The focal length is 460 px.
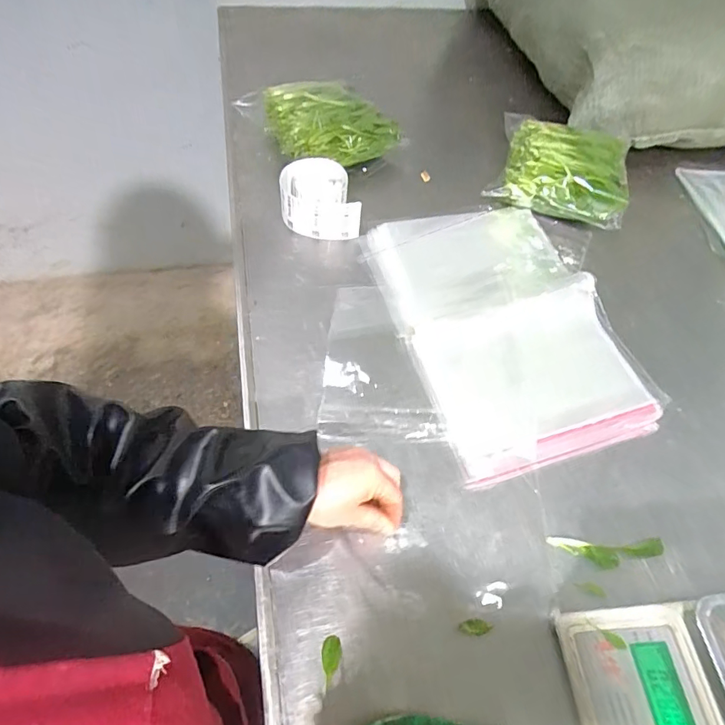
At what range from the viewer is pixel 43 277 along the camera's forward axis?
1406 millimetres

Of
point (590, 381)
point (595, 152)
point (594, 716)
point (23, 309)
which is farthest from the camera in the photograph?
point (23, 309)

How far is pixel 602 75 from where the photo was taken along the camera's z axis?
71.6 cm

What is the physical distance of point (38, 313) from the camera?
1.439 m

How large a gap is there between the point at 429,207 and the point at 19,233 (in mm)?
1196

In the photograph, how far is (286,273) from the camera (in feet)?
2.053

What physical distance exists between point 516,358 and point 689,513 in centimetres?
24.2

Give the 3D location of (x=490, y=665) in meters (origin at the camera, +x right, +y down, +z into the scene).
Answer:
(0.115, 0.271, 0.414)

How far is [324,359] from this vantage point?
558mm

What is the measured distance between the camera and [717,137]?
77.8 cm

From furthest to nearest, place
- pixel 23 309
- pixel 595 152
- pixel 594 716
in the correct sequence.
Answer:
pixel 23 309 > pixel 595 152 > pixel 594 716

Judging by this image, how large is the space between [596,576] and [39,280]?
1.614m

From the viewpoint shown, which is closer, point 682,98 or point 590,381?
point 590,381

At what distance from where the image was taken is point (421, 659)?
1.363ft

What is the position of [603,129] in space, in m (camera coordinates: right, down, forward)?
(0.390, -0.378, 0.750)

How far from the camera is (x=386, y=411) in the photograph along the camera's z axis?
1.683ft

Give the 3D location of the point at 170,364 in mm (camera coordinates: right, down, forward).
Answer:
(-608, 7, 1466)

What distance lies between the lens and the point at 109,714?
7.10 inches

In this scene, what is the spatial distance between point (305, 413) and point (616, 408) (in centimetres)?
36.5

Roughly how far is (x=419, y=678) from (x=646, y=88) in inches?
32.82

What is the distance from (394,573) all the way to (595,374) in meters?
0.338

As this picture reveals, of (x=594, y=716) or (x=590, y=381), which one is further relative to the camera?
(x=590, y=381)
